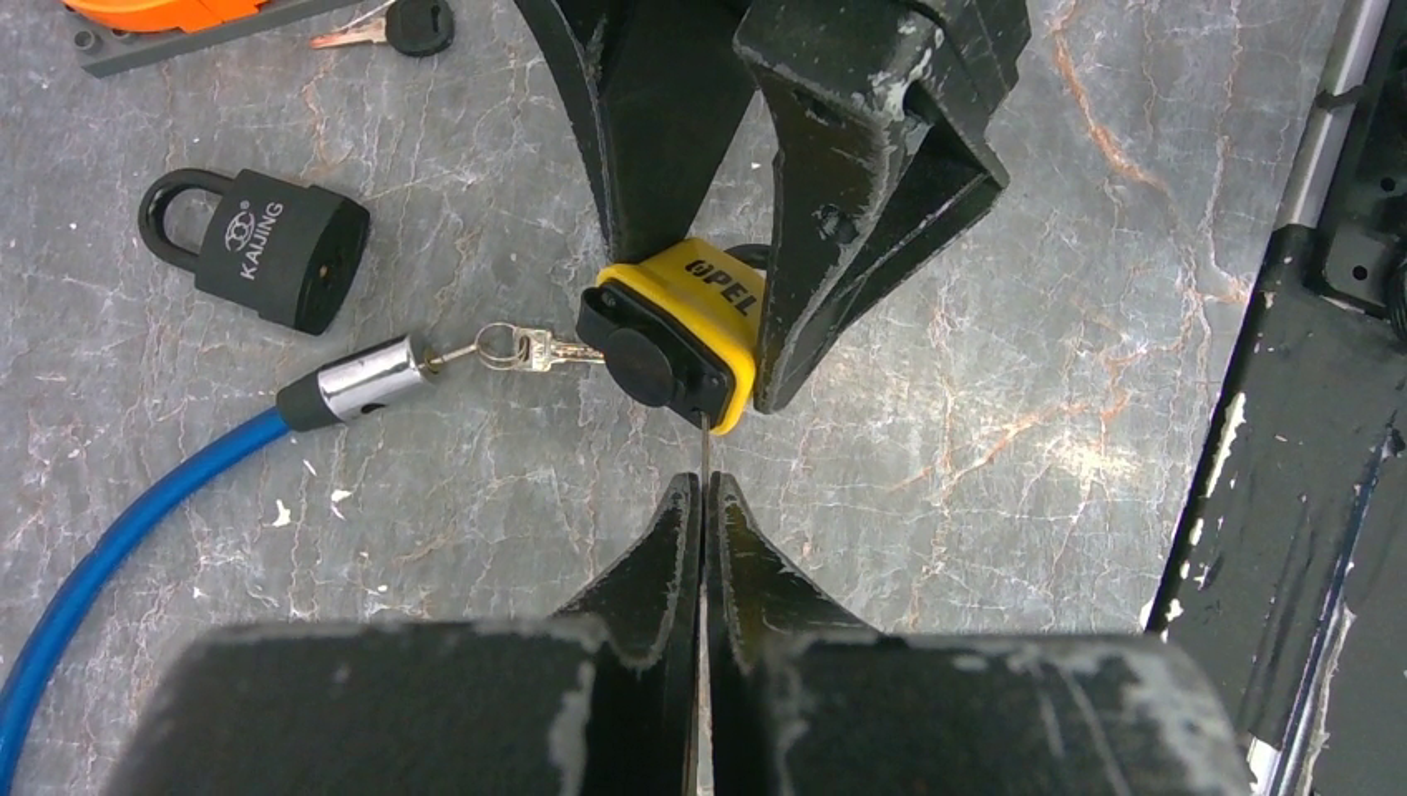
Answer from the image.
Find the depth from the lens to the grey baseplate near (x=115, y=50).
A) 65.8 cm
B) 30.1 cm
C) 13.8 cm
B)
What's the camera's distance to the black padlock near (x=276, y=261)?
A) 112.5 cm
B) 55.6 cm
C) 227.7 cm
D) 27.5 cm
D)
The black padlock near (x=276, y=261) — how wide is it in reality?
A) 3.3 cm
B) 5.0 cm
B)
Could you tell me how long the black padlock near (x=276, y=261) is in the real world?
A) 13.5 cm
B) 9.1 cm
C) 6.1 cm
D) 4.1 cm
B)
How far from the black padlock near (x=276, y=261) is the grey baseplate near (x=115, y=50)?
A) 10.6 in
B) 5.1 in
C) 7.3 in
B)
